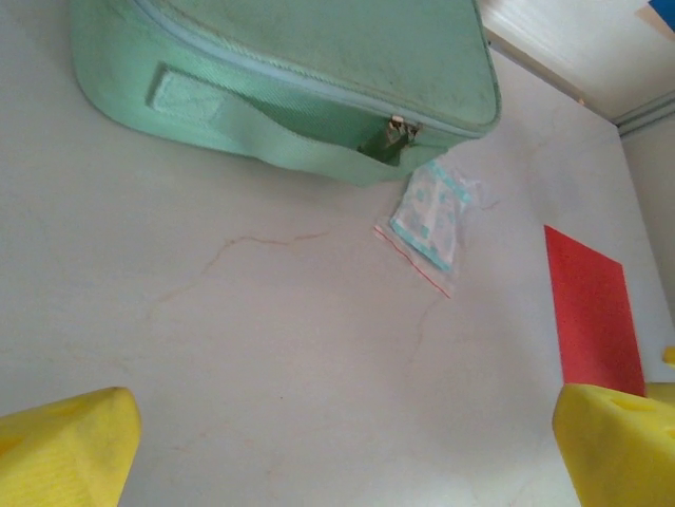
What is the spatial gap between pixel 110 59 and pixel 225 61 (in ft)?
0.188

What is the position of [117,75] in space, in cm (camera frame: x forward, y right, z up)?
(19.3, -10.4, 8.3)

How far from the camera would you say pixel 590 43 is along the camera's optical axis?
56.7 cm

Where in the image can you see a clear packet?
(429, 222)

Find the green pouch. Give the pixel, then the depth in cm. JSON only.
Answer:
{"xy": [295, 63], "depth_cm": 19.0}

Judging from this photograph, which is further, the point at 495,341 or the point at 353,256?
the point at 495,341

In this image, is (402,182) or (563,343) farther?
(563,343)

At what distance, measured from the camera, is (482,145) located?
43.7 cm

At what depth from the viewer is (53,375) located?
17.9 centimetres

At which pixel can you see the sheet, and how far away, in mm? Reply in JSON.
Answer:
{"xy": [591, 317], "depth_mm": 480}

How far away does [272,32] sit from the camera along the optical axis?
187 millimetres

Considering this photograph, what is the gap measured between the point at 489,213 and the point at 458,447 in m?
0.220

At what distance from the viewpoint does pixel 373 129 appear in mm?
240

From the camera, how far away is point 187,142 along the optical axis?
0.236 meters

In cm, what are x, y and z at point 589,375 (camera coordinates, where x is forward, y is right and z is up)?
(44.3, 27.1, -13.2)

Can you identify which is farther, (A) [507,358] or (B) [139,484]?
(A) [507,358]

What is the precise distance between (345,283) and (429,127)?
0.376ft

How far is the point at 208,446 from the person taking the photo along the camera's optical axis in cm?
20.8

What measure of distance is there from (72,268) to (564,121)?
627mm

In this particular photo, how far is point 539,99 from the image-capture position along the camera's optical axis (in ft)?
1.823
